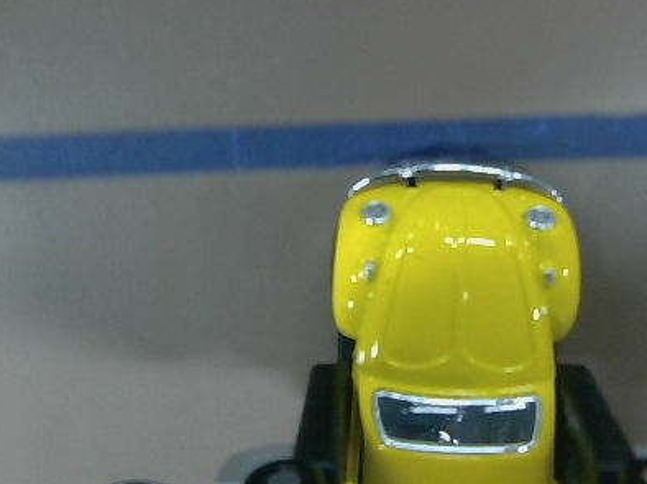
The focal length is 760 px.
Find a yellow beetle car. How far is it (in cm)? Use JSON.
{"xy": [455, 264], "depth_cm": 14.3}
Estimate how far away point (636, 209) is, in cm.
16.4
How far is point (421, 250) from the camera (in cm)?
14.4
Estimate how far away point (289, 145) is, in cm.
16.1
